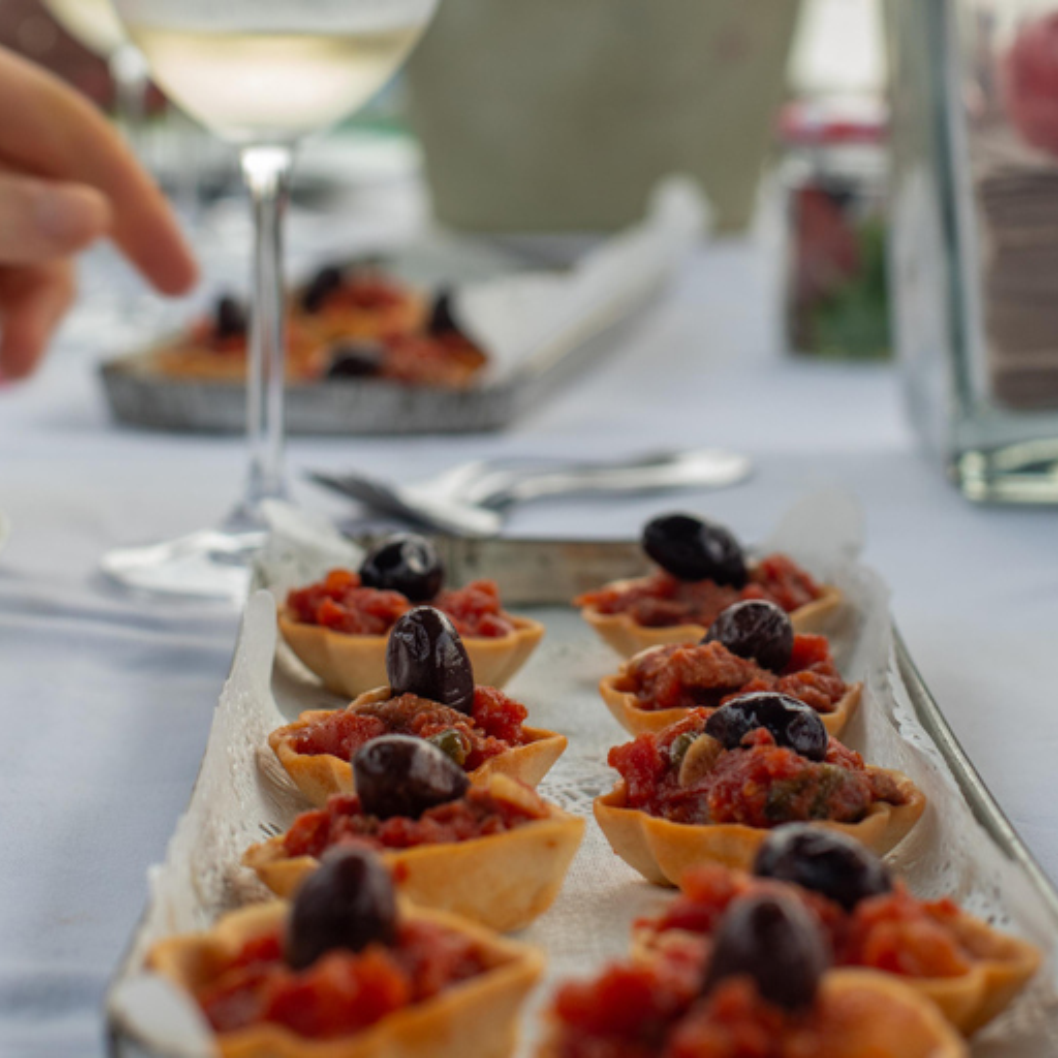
* **the glass jar at pixel (835, 232) z distance from camera (centimeters):** 102
* **sensor-to-crispy tartlet shell at pixel (947, 994) distance (centimeters):** 44
* **the silver fork at pixel (534, 482) vs the pastry tartlet at pixel (868, 941) depth delta (centimeters):** 37
* **the surface at (350, 366) distance from viewpoint (centimeters):** 91
